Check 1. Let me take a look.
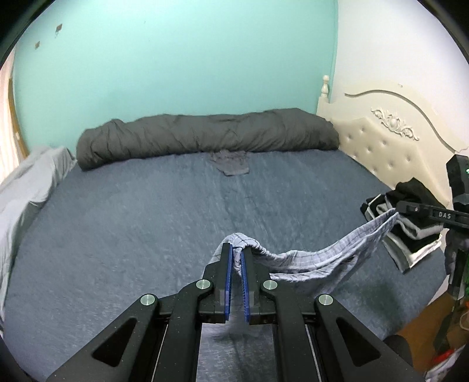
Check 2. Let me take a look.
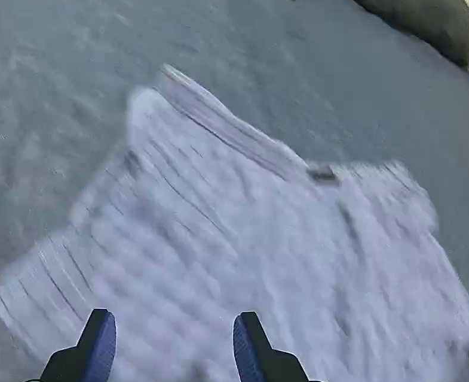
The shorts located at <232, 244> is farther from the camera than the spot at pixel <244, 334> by 13.2 cm.
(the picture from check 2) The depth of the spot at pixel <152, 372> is 16.4 cm.
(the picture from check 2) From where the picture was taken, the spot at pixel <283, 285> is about 23.4 cm away.
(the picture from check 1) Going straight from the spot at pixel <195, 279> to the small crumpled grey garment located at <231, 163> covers 64.2 cm.
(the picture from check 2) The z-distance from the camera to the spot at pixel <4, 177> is 18.4 cm.
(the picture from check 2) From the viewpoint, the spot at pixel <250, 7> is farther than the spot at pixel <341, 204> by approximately 19.8 cm.
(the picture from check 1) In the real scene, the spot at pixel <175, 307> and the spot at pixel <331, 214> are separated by 74.3 cm, point to point.
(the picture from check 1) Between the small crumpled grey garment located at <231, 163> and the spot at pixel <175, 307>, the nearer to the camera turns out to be the spot at pixel <175, 307>.
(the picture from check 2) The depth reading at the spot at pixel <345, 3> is 80.2 cm.
